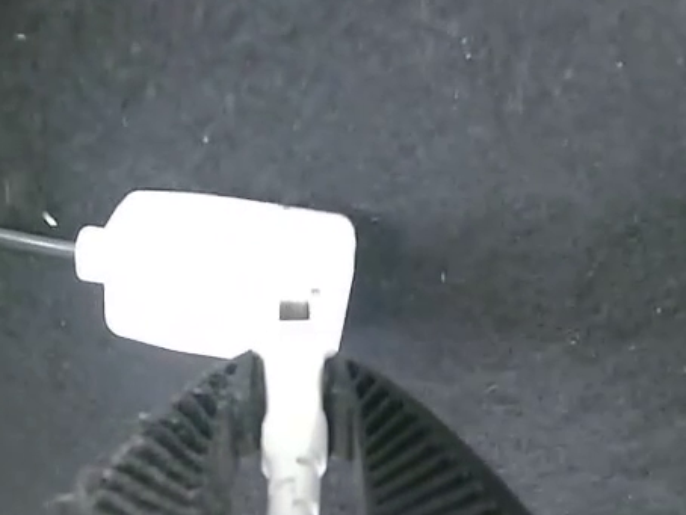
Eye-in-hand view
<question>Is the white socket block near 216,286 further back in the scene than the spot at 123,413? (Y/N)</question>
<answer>N.</answer>
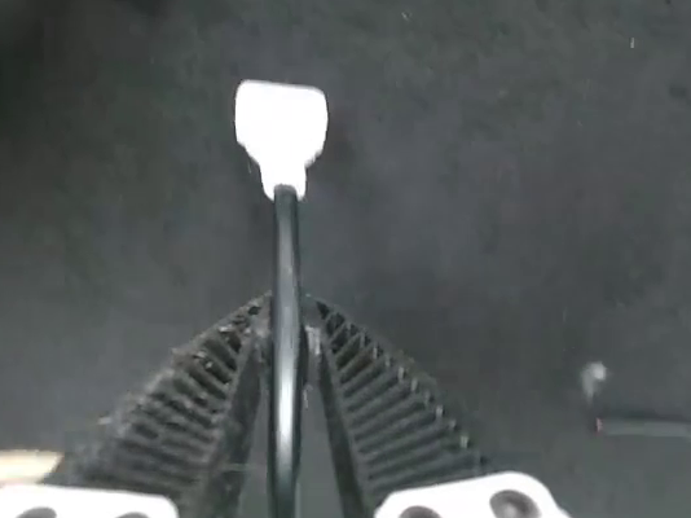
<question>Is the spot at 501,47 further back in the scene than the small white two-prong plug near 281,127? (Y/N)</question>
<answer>Y.</answer>
